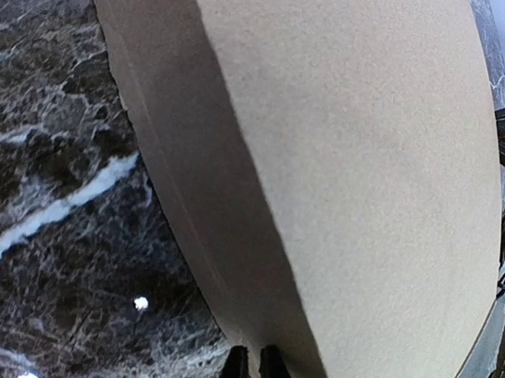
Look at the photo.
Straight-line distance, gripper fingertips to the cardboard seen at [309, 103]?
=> 3.1 in
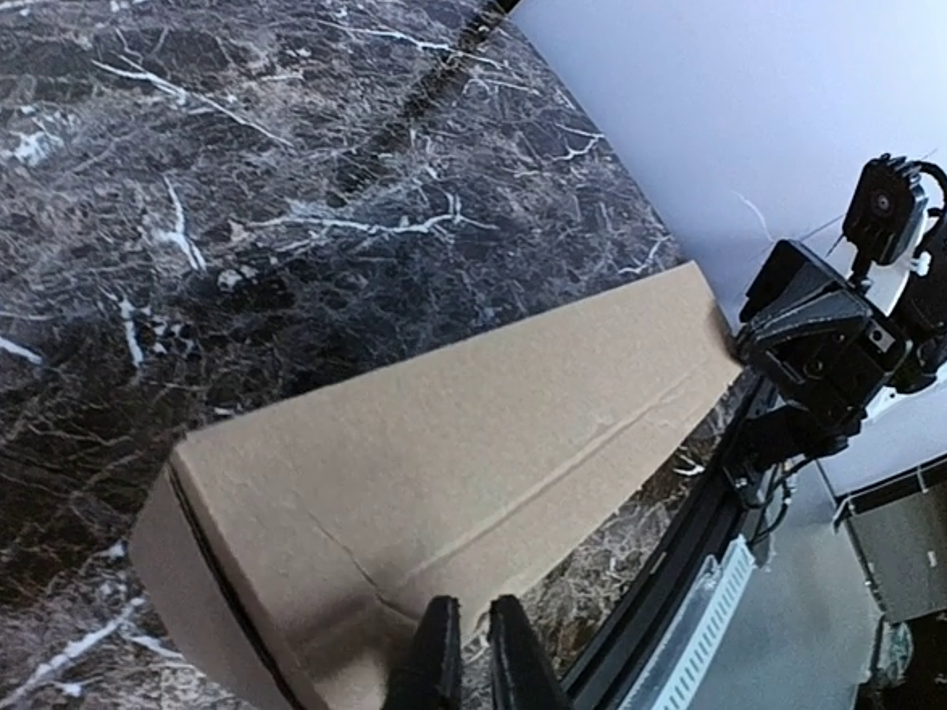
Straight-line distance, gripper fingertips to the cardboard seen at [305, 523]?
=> 1.5 in
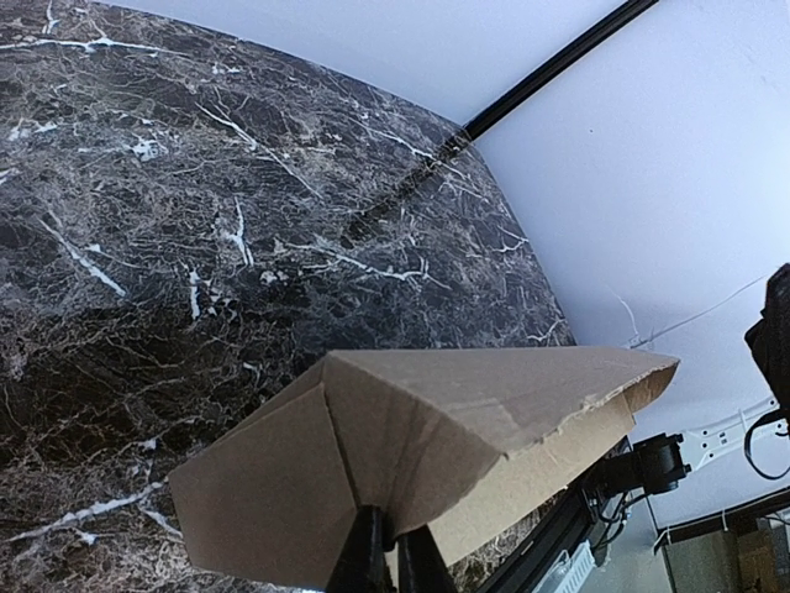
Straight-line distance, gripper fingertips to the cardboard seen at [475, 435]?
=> 1.4 in
